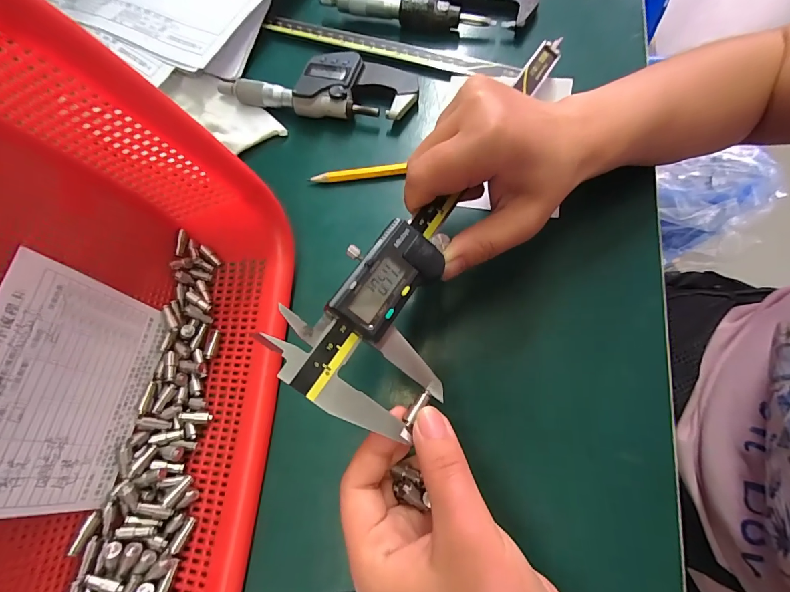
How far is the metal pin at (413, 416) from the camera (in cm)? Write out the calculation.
Endpoints: (427, 389), (405, 441)
True span ≈ 2.6 cm
Span in pixels = √((427 - 405)² + (441 - 389)²) = 56 px
Focal length ≈ 380 px
Distance = focal length × true span / span in pixels = 380 × 2.6 / 56 = 17.6 cm
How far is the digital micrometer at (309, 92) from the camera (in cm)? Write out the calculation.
Endpoints: (219, 83), (418, 90)
True span ≈ 15.9 cm
Span in pixels = √((418 - 219)² + (90 - 83)²) = 199 px
Distance = focal length × true span / span in pixels = 380 × 15.9 / 199 = 30.4 cm
